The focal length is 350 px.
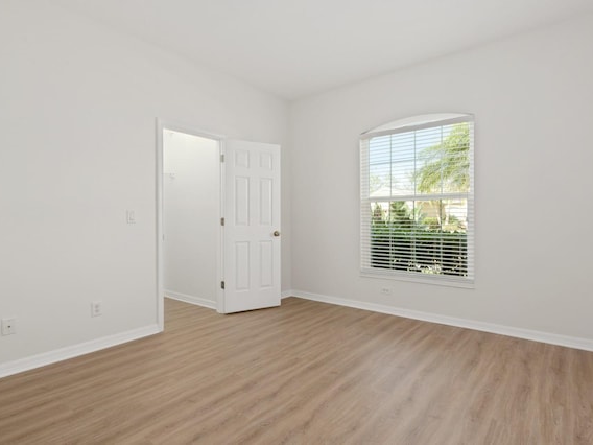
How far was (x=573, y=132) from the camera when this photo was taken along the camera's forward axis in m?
3.07

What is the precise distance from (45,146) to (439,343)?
385 cm

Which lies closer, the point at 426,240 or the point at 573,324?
the point at 573,324

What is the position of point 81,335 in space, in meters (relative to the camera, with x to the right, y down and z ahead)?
(-1.88, 1.00, 3.15)

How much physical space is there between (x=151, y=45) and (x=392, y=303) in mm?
3952

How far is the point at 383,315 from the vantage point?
418cm

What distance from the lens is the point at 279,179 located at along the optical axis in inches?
190

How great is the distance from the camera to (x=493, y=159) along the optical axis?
3.52 m

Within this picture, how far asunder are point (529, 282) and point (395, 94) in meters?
2.59

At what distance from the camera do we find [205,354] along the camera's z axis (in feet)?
10.1

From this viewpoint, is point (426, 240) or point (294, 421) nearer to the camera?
point (294, 421)

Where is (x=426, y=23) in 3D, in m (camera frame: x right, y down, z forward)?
(1.22, -1.86, 3.20)

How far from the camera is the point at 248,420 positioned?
6.66 ft

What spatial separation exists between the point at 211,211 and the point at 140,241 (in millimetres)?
1274

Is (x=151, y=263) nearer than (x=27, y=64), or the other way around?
(x=27, y=64)

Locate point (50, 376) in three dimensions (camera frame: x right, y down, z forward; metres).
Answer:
(-1.84, 1.15, 2.69)

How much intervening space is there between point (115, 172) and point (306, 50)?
234 cm

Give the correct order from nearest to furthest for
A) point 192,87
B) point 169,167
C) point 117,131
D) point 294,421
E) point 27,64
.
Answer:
point 294,421
point 27,64
point 117,131
point 192,87
point 169,167

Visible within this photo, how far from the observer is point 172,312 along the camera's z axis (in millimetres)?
4478

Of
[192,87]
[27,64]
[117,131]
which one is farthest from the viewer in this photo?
[192,87]

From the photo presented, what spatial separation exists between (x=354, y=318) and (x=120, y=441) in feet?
9.09

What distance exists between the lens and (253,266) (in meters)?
4.58

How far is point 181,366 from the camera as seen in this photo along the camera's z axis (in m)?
2.83
